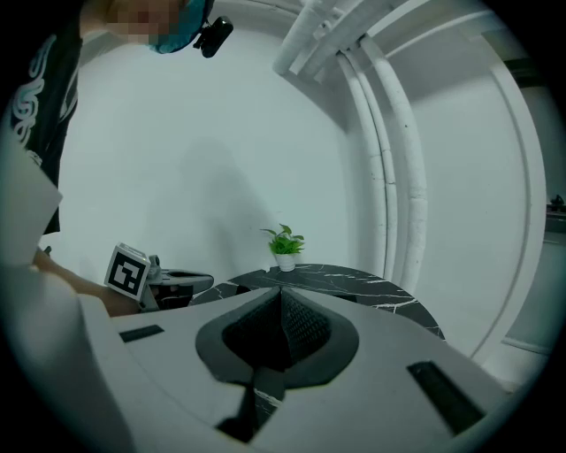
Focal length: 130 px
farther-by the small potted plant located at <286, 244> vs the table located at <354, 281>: 16.9 centimeters.
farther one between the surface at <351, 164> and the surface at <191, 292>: The surface at <351, 164>.
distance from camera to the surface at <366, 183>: 79.1 centimeters.
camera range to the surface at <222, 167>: 57.4 centimeters.
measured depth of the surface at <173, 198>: 49.7 centimeters.
